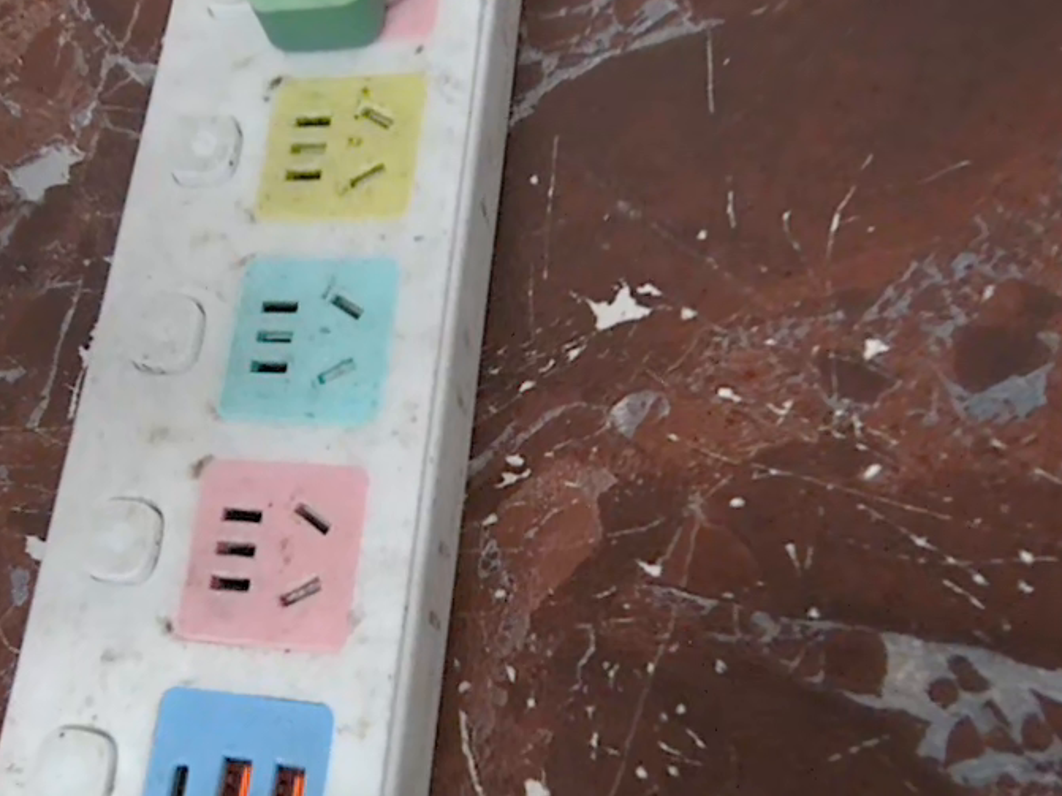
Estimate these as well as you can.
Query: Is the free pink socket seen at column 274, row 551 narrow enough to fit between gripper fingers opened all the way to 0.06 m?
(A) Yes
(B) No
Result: (A)
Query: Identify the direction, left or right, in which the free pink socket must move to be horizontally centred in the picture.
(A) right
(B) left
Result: (A)
